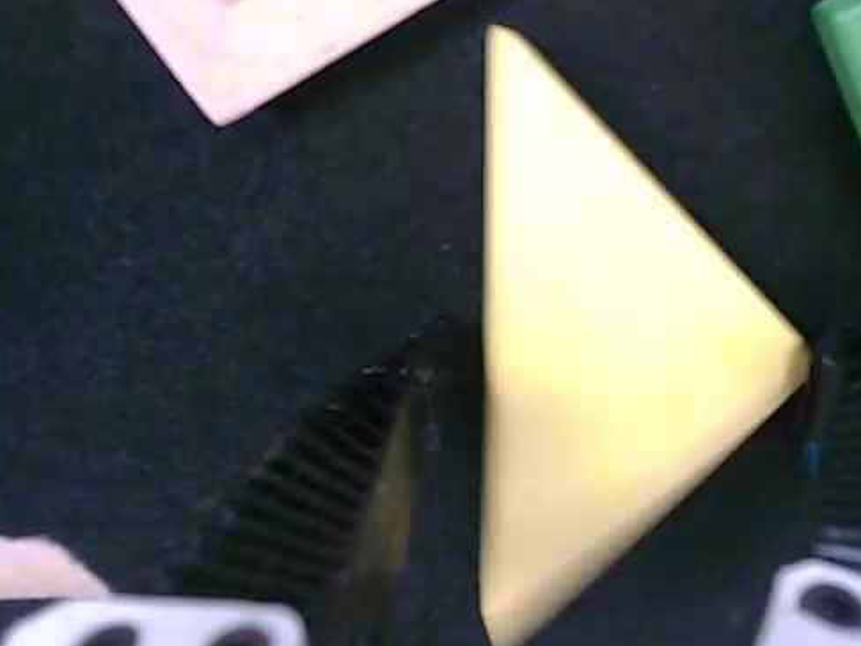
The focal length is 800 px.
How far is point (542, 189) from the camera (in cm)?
10.3
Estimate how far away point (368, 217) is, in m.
0.11
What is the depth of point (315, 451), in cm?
9.9
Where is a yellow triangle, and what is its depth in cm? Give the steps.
Pixel: (613, 378)
Edges: (485, 341), (802, 344)
Size in pixels = √((802 − 485)² + (344 − 341)²) = 317 px
Physical size ≈ 4.5 cm
Depth = focal length × physical size ÷ size in pixels = 800 × 4.5 ÷ 317 = 11.4 cm
